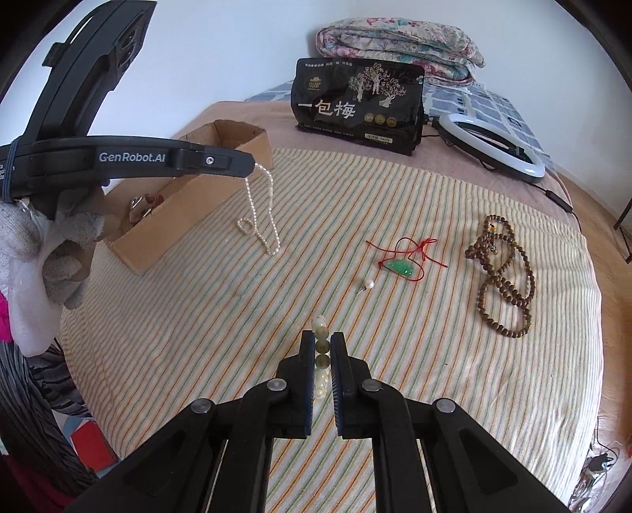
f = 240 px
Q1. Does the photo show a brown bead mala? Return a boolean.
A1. True

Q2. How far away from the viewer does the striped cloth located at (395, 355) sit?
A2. 18.0 cm

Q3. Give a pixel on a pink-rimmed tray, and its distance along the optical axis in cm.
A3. Pink-rimmed tray not found

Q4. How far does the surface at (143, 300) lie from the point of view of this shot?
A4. 22.9 cm

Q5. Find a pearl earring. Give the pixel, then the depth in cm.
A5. (367, 284), 21.1 cm

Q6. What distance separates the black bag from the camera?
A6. 32.4 cm

